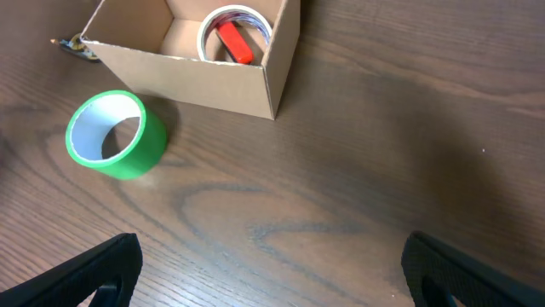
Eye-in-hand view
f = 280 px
Question: So, is the green roll at 114,106 currently left of my fingers? (Y/N)
Answer: Y.

Question: Moving the green roll at 114,106 toward the pale tape roll at 252,18: up or down, as seen in the picture?
Answer: Up.

Question: If the green roll at 114,106 stays put, which way does the pale tape roll at 252,18 go to reach it, right or left?
Answer: Left.

Question: Is advancing the gripper 360 millimeters enough to take its fingertips past the green roll at 114,106? (Y/N)
Answer: Y.

Question: Picture the gripper moving 170 millimeters forward the way it points: would its fingertips end up past the pale tape roll at 252,18? (Y/N)
Answer: N.

